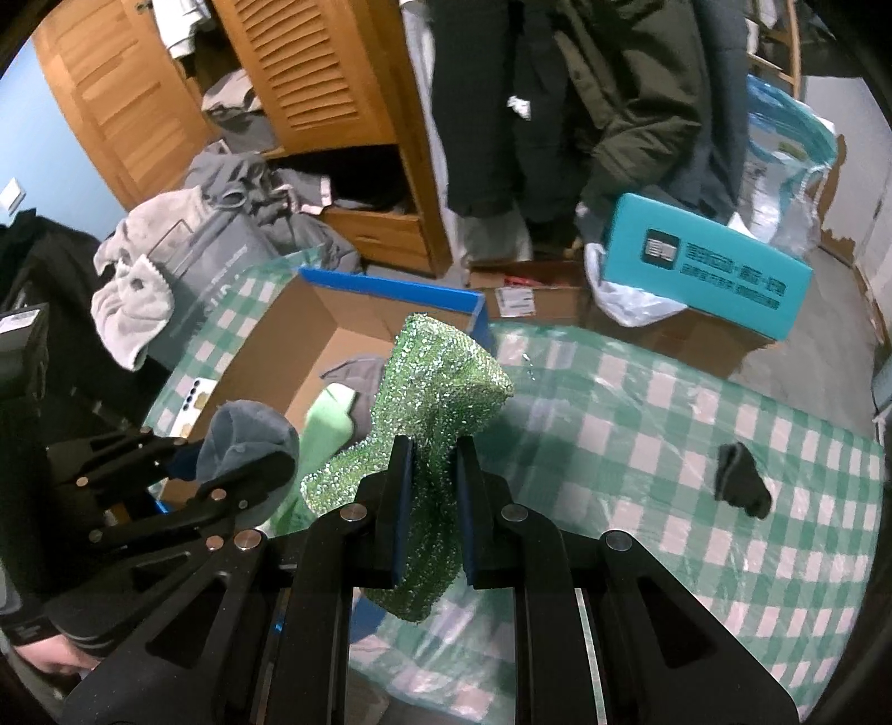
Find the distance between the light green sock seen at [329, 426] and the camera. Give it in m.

about 0.307 m

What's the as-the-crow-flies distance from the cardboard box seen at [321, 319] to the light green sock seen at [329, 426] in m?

about 0.167 m

